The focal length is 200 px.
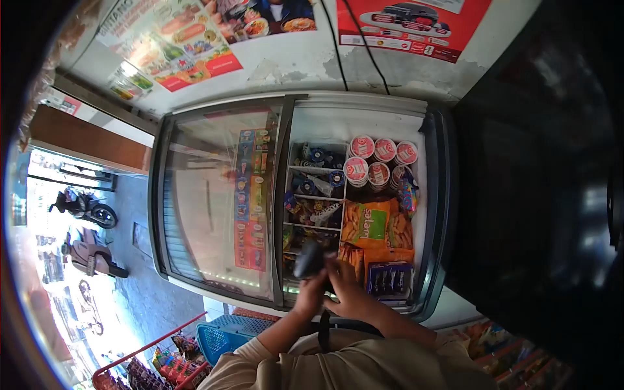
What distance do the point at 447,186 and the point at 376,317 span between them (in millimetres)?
377

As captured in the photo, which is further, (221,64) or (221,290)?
(221,290)

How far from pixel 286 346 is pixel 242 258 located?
0.275m

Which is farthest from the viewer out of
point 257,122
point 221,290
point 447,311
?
point 447,311

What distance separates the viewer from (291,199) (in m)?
0.649

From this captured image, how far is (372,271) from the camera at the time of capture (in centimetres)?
54.1

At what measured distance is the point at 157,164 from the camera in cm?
55.6

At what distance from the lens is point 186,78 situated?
41.2cm

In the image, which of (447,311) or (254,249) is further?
(447,311)

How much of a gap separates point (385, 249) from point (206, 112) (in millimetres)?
814

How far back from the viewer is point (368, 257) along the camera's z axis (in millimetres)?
582

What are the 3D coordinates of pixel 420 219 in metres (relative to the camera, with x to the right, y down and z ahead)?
(0.306, 0.055, 0.536)

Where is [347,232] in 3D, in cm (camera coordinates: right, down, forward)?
(9.7, 10.1, 62.2)

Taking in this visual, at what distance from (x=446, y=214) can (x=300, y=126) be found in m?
0.518

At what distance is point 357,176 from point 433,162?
23.2cm

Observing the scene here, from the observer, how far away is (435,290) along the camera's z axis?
464 millimetres

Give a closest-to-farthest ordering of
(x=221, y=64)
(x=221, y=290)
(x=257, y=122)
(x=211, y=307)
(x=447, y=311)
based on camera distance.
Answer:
(x=221, y=64) < (x=221, y=290) < (x=257, y=122) < (x=447, y=311) < (x=211, y=307)

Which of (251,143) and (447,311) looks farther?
(447,311)

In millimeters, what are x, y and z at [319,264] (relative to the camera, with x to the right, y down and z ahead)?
(5, 132, 399)

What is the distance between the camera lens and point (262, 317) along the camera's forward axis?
81.8cm

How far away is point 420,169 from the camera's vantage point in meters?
0.547

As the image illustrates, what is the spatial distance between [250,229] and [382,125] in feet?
1.607

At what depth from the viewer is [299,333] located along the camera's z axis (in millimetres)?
377
